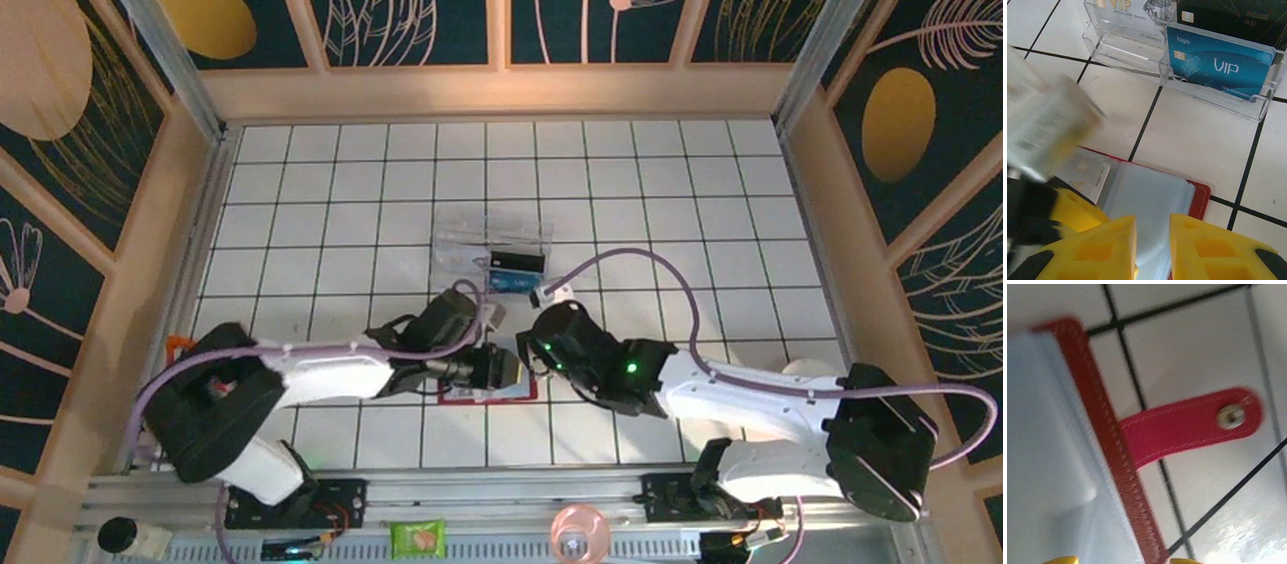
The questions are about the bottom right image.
What depth would a depth sensor at the camera report for the bench located at column 1190, row 315?
Options: 3.9 inches | 2.3 inches | 6.6 inches
6.6 inches
For my depth test, please say which of the surface at column 1023, row 407 and the surface at column 1202, row 348 is the farther object.
Options: the surface at column 1023, row 407 | the surface at column 1202, row 348
the surface at column 1202, row 348
Estimate how far from the lens the shiny metal snap located at column 1231, row 418 is.
Options: 11.9 inches | 5.5 inches
5.5 inches
The card holder located at column 1103, row 430 is how far from the camera?
Options: 3.1 inches | 4.7 inches
4.7 inches
Measure how far the card holder located at column 1103, row 430 and the bench located at column 1190, row 315 are from each other.
Options: 3.1 inches | 2.0 inches
3.1 inches
Compute the depth difference, the surface at column 1200, row 356 minus the surface at column 1072, row 475.
Options: 1.2 inches | 5.2 inches | 10.9 inches | 2.5 inches
2.5 inches
Depth of the surface at column 1013, row 456 from the viewer?
Options: 6.2 inches | 2.2 inches | 1.3 inches | 3.7 inches
3.7 inches
